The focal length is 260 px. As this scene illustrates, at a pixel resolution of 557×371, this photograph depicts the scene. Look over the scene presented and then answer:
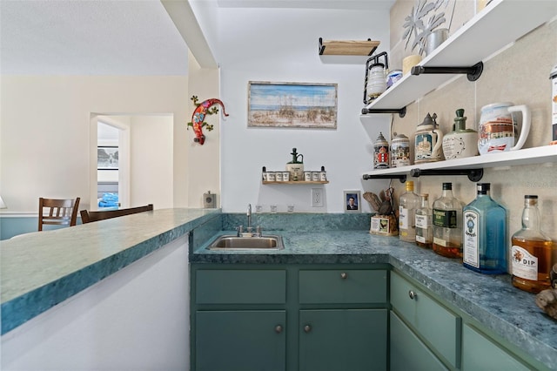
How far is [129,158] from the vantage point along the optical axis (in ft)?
14.0

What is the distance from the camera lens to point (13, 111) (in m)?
3.21

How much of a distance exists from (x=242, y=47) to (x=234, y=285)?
5.80ft

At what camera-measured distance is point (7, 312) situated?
364mm

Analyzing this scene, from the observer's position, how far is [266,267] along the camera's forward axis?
53.8 inches

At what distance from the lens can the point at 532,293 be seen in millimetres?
833

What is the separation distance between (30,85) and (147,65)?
61.3 inches

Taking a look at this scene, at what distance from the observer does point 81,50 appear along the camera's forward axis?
267cm

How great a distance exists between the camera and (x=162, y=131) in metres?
4.33

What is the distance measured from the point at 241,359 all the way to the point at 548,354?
124 centimetres

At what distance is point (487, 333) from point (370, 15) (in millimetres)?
2235

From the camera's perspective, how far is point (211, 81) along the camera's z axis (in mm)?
2023

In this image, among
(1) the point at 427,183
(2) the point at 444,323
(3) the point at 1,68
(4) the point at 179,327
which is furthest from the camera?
(3) the point at 1,68

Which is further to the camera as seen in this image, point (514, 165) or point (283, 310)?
point (283, 310)

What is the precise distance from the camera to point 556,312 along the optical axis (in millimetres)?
659

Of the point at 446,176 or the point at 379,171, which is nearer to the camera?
the point at 446,176

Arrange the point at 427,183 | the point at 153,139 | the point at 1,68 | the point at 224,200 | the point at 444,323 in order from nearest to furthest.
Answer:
the point at 444,323 < the point at 427,183 < the point at 224,200 < the point at 1,68 < the point at 153,139

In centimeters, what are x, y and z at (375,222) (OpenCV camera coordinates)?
(70, 27, 185)

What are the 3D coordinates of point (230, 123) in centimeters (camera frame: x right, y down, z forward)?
(-38, -50, 205)

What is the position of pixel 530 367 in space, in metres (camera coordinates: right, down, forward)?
(0.62, 0.44, 0.63)

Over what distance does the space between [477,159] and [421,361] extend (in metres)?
0.83

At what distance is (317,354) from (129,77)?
3610 mm

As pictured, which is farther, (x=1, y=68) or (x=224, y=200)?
(x=1, y=68)
